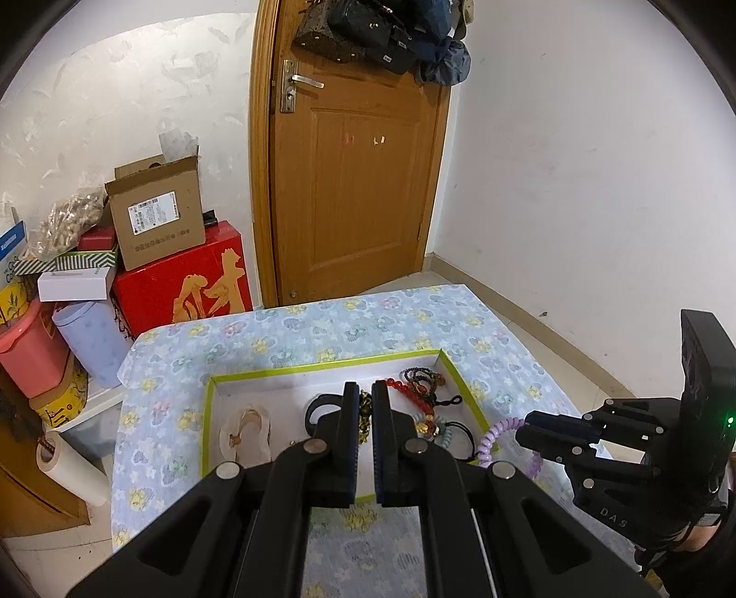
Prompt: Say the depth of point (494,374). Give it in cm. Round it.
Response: 35 centimetres.

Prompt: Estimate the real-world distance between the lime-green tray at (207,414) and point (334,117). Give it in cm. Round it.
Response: 94 centimetres.

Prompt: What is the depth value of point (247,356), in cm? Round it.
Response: 35 centimetres.

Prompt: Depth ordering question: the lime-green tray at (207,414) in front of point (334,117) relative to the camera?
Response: Yes.

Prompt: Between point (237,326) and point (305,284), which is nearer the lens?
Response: Point (237,326).

